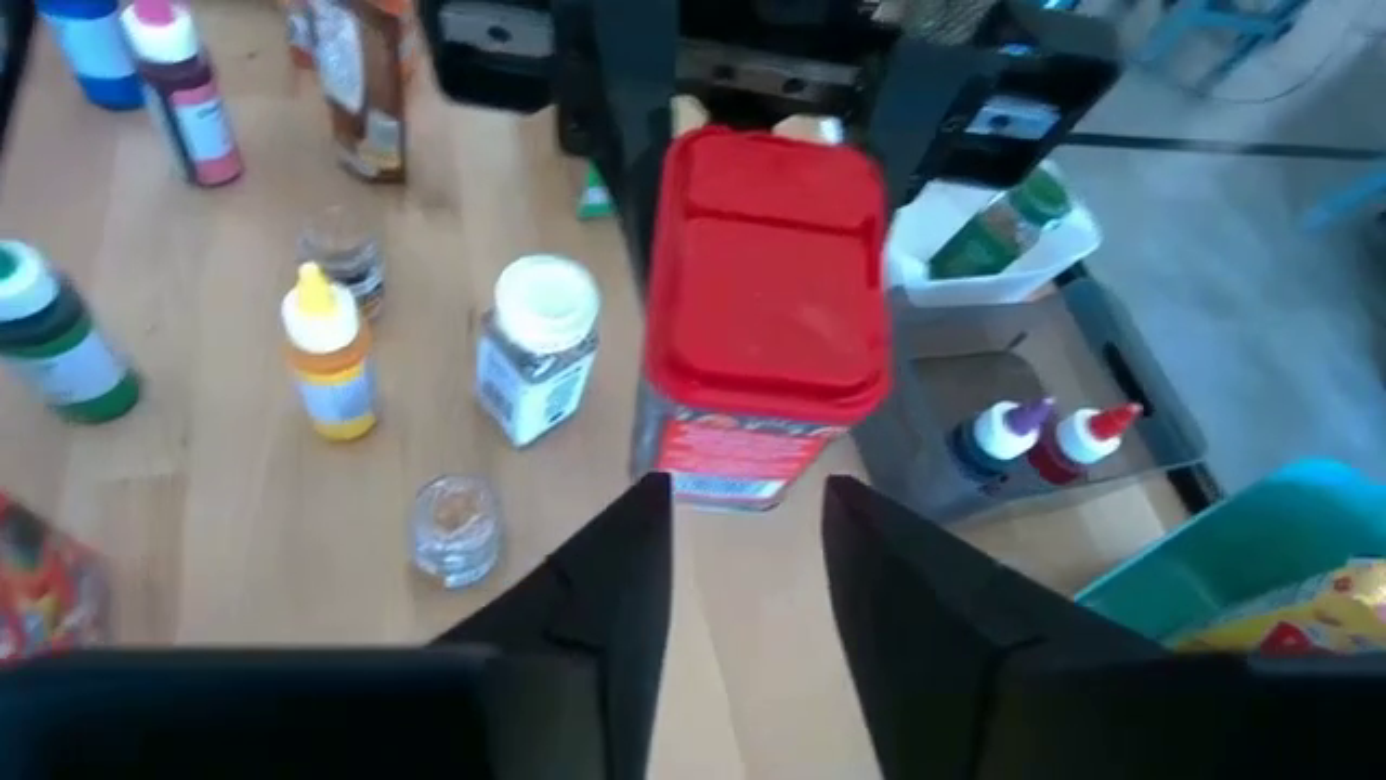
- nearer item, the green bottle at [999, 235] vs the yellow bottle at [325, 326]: The yellow bottle.
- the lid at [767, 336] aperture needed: 4.6 cm.
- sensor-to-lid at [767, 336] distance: 13.2 cm.
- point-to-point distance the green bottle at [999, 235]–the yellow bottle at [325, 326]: 41.8 cm.
